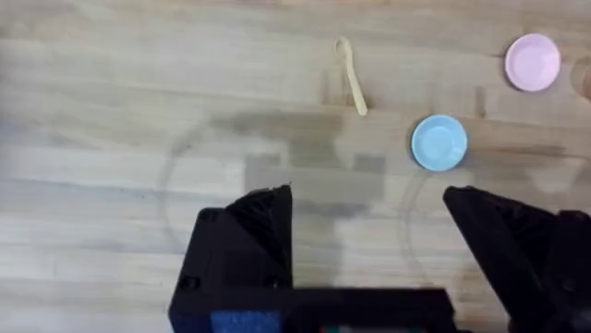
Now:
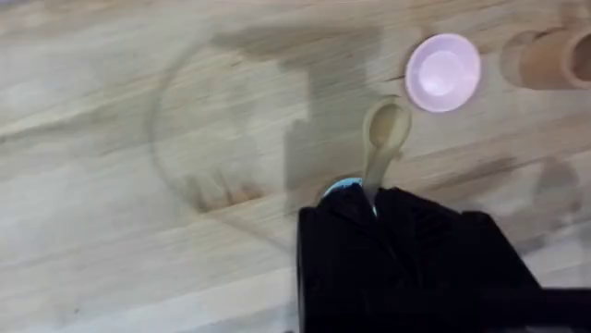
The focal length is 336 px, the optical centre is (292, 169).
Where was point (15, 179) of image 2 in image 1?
[193, 25]
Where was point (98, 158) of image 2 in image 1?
[263, 33]
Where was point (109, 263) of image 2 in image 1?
[233, 119]
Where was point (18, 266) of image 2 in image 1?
[160, 95]
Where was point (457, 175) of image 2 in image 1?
[520, 146]
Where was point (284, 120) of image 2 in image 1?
[410, 57]
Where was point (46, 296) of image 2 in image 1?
[170, 129]
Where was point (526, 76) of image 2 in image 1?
[589, 87]
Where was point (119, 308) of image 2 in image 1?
[223, 161]
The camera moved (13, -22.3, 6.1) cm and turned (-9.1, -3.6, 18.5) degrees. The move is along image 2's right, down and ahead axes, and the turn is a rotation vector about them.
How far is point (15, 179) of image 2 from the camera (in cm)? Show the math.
Match in image 1: (193, 25)
Lens distortion: small
Corrected for the turn = (193, 25) rotated by (9.1, 3.6, -18.5) degrees = (157, 1)
Disparity in y = 1 − 179 = -178 px
Pixels from centre = 1 − 169 = -168 px
Depth = (focal length × move down − pixels from centre × move ahead) / disparity = (336 × (-22.3) − (-168) × 6.1) / (-178) = (-7492.8 − (-1024.8)) / (-178) = -6468 / (-178) = 36.3 cm
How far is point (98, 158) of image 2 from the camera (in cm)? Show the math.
Match in image 1: (263, 33)
Lens distortion: small
Corrected for the turn = (263, 33) rotated by (9.1, 3.6, -18.5) degrees = (229, -17)
Disparity in y = -17 − 158 = -175 px
Pixels from centre = -17 − 169 = -186 px
Depth = (focal length × move down − pixels from centre × move ahead) / disparity = (336 × (-22.3) − (-186) × 6.1) / (-175) = (-7492.8 − (-1134.6)) / (-175) = -6358.2 / (-175) = 36.3 cm
